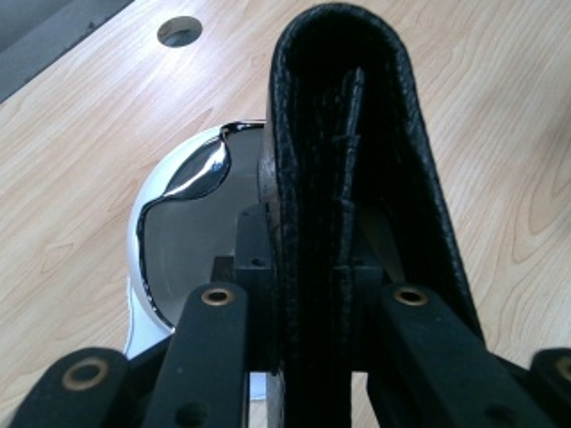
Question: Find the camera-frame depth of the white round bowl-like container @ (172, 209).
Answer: It's about 18.1 cm away.

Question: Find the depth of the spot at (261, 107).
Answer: It's about 35.5 cm away.

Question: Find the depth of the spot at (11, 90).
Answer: It's about 115.5 cm away.

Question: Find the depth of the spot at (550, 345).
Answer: It's about 26.0 cm away.

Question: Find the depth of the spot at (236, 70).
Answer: It's about 37.8 cm away.

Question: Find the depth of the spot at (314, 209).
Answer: It's about 8.4 cm away.

